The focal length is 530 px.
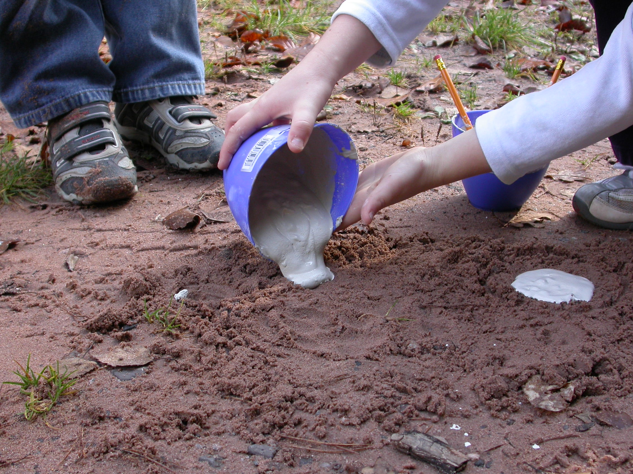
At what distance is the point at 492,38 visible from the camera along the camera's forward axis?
409 cm

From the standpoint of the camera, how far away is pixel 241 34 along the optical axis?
164 inches

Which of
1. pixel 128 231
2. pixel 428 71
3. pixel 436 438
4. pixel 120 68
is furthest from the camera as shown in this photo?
pixel 428 71

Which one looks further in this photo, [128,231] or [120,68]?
[120,68]

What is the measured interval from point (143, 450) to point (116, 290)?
752 millimetres

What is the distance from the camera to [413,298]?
5.54 ft

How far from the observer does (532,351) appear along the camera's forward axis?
4.69ft

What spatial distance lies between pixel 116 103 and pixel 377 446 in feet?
7.99

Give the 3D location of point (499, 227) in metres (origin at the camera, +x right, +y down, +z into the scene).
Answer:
(0.74, -0.04, 2.13)

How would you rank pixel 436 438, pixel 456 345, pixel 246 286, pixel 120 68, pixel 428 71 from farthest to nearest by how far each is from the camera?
1. pixel 428 71
2. pixel 120 68
3. pixel 246 286
4. pixel 456 345
5. pixel 436 438

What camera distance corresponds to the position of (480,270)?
1792 mm

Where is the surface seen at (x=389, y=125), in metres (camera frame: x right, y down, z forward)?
(0.42, -0.64, 3.02)

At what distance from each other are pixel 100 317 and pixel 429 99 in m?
2.46

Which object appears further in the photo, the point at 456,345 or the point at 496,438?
the point at 456,345

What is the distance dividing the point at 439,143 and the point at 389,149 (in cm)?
29

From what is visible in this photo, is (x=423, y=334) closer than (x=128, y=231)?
Yes

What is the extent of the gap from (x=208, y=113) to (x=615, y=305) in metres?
2.04

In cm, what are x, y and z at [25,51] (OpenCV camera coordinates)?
(-130, -83, 234)

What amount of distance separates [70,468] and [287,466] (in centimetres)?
48

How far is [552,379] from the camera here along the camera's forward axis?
4.35ft

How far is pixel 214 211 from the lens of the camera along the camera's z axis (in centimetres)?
232

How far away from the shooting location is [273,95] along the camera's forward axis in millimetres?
1688

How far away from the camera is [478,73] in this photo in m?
3.73
